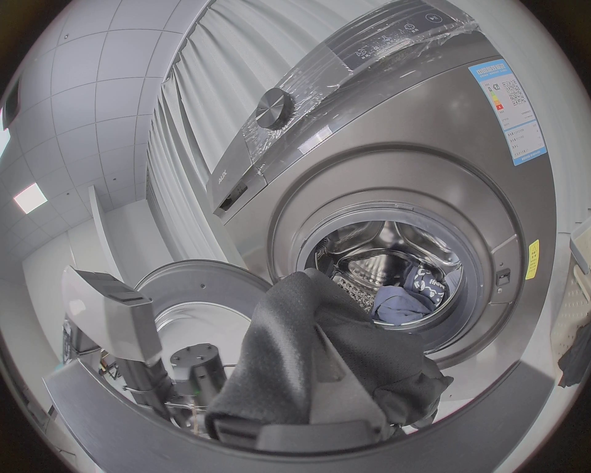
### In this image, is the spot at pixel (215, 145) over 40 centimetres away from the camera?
Yes

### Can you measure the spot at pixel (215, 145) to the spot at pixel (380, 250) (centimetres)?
127.8 centimetres

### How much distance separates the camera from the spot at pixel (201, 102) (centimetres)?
95.3 centimetres

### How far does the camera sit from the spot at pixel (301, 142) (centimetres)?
19.3 centimetres

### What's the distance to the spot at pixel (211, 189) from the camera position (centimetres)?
36.4 centimetres

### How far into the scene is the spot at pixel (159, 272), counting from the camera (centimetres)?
26.8 centimetres

